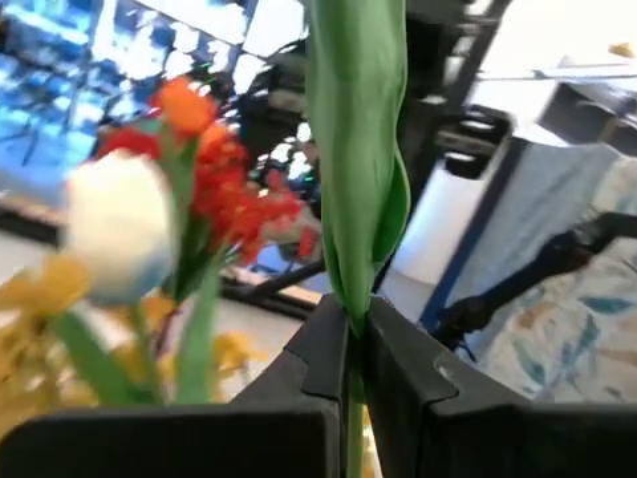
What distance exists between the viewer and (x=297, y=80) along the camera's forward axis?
29.7cm

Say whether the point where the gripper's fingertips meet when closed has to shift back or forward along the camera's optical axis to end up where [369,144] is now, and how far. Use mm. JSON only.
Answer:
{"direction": "back", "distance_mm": 21}

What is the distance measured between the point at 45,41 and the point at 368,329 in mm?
4476

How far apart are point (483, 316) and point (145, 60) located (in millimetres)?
3865

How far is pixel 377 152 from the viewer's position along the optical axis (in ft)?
0.294

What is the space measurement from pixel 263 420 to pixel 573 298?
2723 millimetres

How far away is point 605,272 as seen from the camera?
221.1 cm

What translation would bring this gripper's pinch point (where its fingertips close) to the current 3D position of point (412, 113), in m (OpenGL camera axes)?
(0.060, 0.113, -0.209)

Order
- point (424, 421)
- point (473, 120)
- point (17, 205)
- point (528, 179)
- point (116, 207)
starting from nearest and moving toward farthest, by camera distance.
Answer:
point (424, 421) → point (116, 207) → point (473, 120) → point (17, 205) → point (528, 179)

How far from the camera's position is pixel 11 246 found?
0.680 m

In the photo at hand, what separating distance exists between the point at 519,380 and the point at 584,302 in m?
0.596

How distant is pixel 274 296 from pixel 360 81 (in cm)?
85.1

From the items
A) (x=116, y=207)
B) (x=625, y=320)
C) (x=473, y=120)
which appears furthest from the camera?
(x=625, y=320)

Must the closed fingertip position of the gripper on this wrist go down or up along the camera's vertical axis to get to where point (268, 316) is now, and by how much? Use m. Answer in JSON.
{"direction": "down", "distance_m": 0.135}

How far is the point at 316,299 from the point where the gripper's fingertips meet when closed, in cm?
90.1

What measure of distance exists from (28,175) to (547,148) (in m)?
3.540

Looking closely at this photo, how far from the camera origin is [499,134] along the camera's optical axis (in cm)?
33.4

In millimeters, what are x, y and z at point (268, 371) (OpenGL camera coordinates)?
(-8, -21, -67)

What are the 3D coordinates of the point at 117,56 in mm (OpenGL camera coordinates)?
(-1763, 1599, -3738)

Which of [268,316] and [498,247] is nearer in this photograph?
[268,316]

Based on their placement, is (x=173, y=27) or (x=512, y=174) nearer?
(x=512, y=174)

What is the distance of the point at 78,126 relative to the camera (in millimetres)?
3809

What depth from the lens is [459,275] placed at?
3.401 metres

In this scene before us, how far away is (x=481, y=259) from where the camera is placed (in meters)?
3.210

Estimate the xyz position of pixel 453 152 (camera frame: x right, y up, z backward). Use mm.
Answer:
(106, 69, -340)

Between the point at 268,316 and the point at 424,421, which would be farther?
the point at 268,316

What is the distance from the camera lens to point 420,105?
12.49 inches
